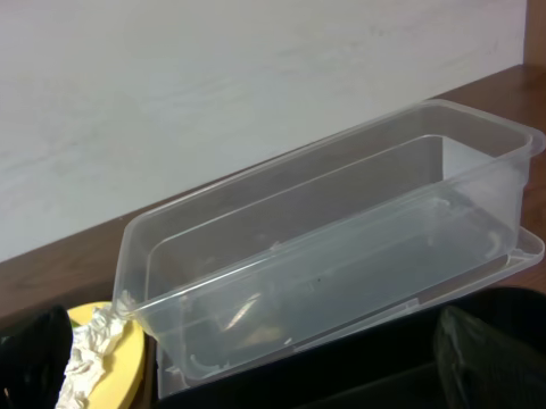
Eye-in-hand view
The tub @ (342, 228) is at a depth of 9.9 in.
The 3D distance between the black tray @ (365, 381) and point (386, 269) comes to 3.2 in.
The actual distance between point (56, 325) and the tub @ (342, 228) is close to 7.6 in.
The black tray @ (365, 381) sits 10.0 in from the camera.
The camera sees point (197, 356) at a depth of 11.6 in.
The camera sees point (386, 269) at a depth of 11.2 in.
Point (149, 117) has a depth from the camera of 21.8 in.
